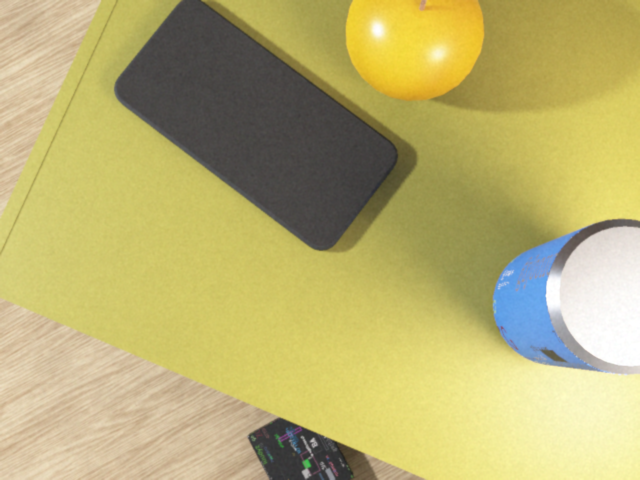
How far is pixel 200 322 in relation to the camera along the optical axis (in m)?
0.486

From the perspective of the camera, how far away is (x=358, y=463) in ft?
2.886

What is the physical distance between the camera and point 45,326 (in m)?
0.894

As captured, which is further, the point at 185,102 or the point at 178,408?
the point at 178,408

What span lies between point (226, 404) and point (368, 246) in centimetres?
44.4

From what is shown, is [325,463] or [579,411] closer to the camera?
[579,411]

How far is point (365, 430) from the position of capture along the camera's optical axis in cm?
48.0

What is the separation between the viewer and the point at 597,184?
49.5cm

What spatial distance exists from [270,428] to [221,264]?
1.322ft

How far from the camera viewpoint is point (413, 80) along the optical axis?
0.449m

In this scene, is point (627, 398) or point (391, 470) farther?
point (391, 470)

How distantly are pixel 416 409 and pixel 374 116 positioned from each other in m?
0.166

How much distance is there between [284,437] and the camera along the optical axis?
0.854 meters

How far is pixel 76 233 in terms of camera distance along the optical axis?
0.491 metres

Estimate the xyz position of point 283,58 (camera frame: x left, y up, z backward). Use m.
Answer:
(0.021, 0.104, -0.502)

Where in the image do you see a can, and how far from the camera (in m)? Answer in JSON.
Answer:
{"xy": [576, 300], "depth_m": 0.366}

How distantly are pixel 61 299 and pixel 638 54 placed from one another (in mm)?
356

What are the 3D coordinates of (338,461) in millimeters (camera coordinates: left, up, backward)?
(-18, -215, -851)
